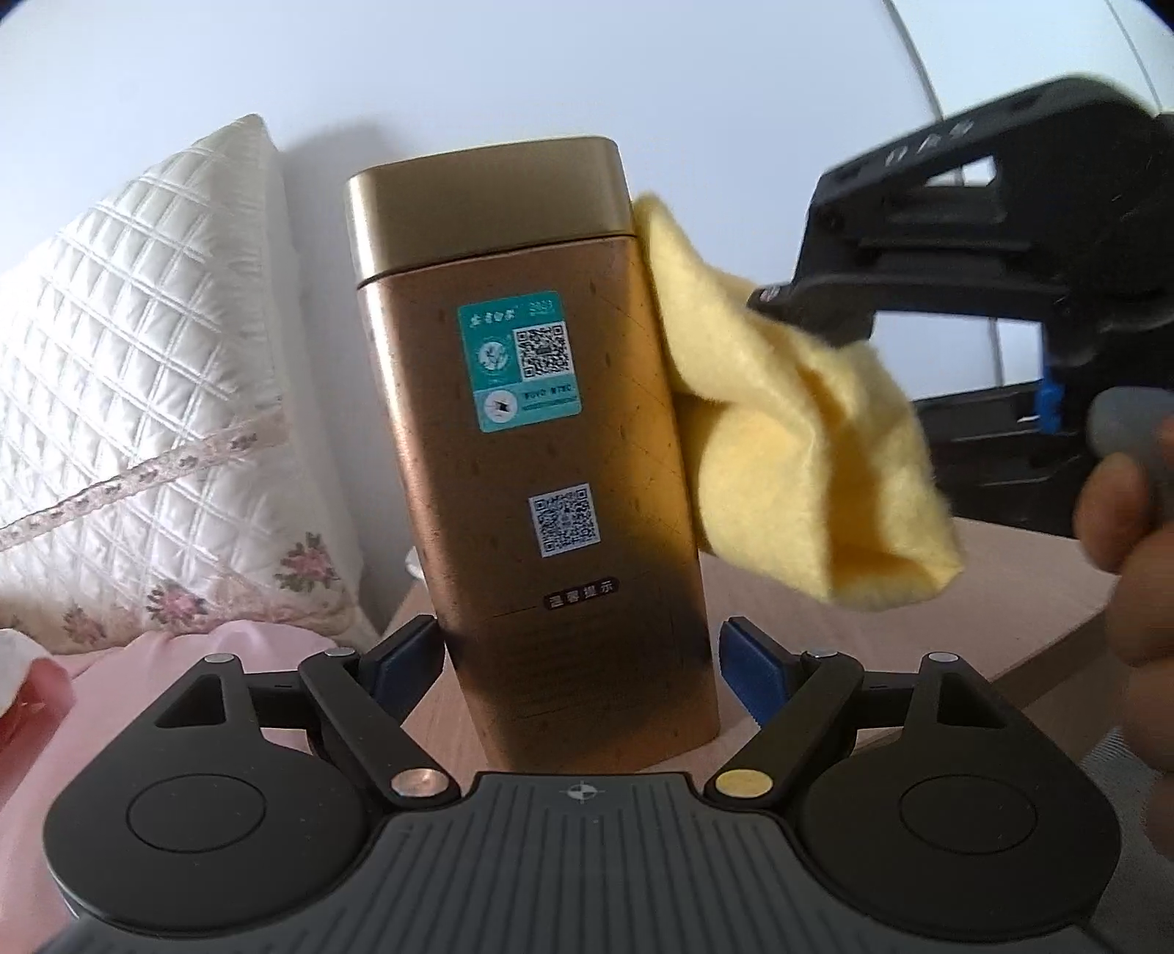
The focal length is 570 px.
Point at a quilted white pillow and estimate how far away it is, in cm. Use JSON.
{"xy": [169, 481], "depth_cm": 46.0}
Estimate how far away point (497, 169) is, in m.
0.10
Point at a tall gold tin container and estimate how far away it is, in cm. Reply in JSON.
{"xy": [511, 310], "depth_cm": 10.7}
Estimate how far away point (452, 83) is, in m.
0.54
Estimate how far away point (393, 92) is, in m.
0.53
